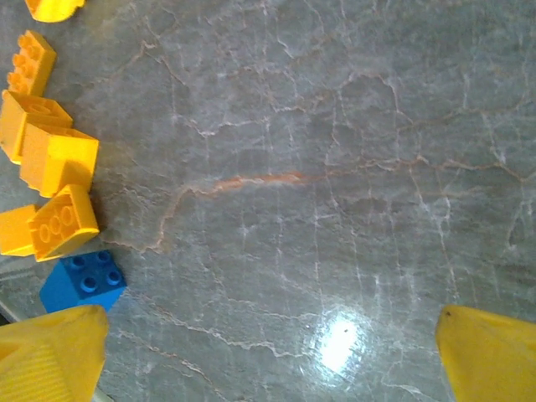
1. Suppose another picture is butted against this photo's left edge. Is the yellow brick seen at (x=59, y=154) nearer that shared border than the opposite edge? Format: JSON
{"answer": "yes"}
2. Taking x to grow rightward, would the offset dx = x_object - x_centre for the yellow brick seen at (x=59, y=154) be negative or positive? Format: JSON
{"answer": "negative"}
